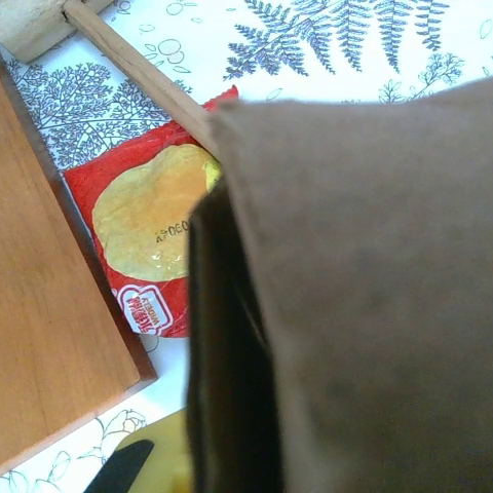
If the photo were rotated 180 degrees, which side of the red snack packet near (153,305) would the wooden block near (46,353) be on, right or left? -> right
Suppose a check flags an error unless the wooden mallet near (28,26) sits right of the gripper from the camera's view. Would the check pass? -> no
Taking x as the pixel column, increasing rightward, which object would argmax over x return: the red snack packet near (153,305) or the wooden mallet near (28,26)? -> the red snack packet
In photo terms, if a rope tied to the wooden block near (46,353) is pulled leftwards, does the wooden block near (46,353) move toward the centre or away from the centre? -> away from the centre
